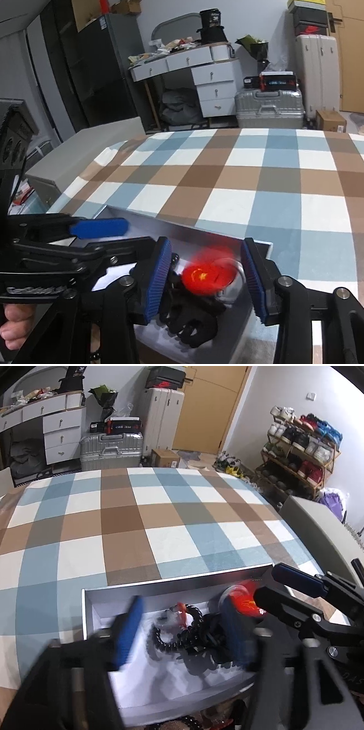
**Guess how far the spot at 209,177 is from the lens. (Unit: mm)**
321 mm from the camera.

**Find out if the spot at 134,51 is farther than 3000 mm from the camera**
no

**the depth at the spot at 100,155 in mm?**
The depth is 518 mm.

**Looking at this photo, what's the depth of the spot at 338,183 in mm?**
Somewhere near 221 mm.

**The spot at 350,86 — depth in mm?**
I'd say 1232 mm.

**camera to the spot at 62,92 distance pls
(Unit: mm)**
About 2232 mm from the camera.

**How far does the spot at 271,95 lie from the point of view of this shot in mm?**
Estimated at 1113 mm.

